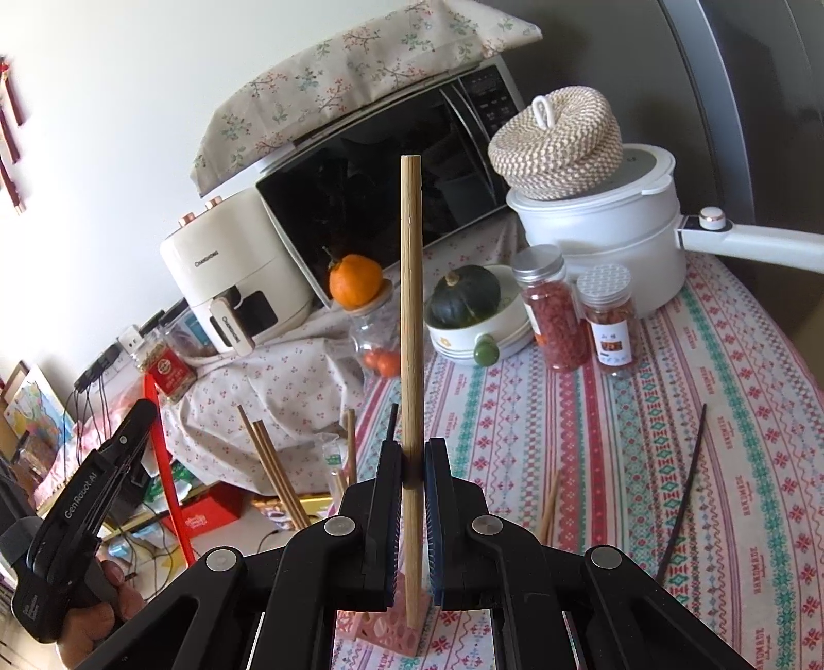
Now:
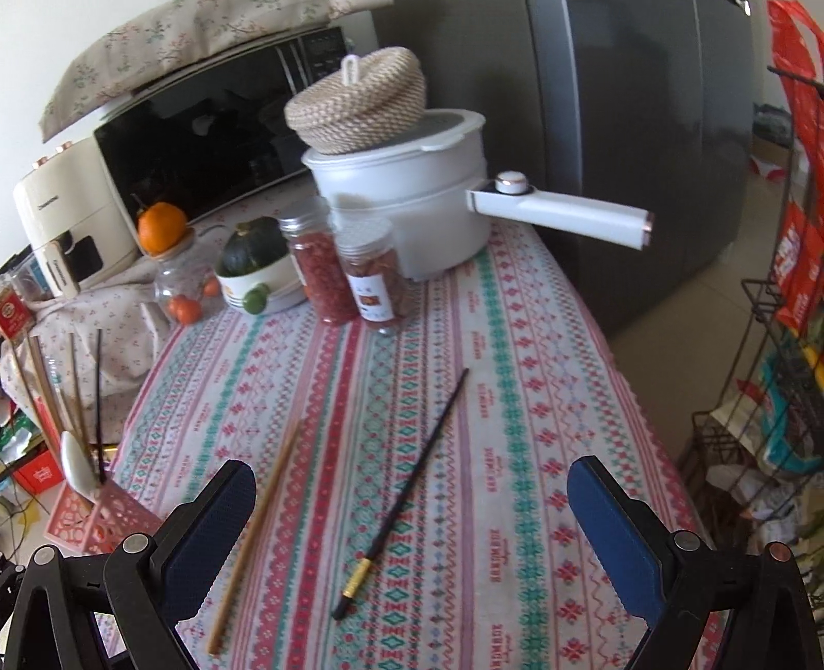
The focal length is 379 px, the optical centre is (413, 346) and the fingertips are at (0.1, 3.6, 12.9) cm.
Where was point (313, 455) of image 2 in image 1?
[580, 504]
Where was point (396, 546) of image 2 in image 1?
[674, 577]
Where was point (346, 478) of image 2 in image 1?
[618, 522]
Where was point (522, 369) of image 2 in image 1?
[750, 399]
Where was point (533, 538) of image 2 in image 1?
[782, 550]
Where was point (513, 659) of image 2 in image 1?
[772, 655]
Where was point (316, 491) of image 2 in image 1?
[591, 538]
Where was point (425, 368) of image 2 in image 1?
[668, 407]
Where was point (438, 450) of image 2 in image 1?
[697, 484]
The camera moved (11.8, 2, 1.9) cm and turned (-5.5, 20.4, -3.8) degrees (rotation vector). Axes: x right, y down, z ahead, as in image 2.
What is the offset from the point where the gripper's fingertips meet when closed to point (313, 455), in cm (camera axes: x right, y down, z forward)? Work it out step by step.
In image 1: (580, 504)
Lens distortion: too large to triangulate
Estimated depth ≈ 32.6 cm
Right of the camera ≈ -9.1 cm
Down from the camera ≈ 9.9 cm
From the fingertips = (right, down, depth) - fingertips = (-9.1, 9.9, 32.6) - (0.1, 3.6, 12.9) = (-9.2, 6.3, 19.7) cm
Between the fingers? no
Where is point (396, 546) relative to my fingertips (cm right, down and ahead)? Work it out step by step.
In image 1: (674, 577)
Lens distortion: too large to triangulate
Estimated depth ≈ 25.1 cm
Right of the camera ≈ -1.3 cm
Down from the camera ≈ 14.7 cm
From the fingertips = (right, down, depth) - fingertips = (-1.3, 14.7, 25.1) - (0.1, 3.6, 12.9) = (-1.4, 11.1, 12.2) cm
Between the fingers? no
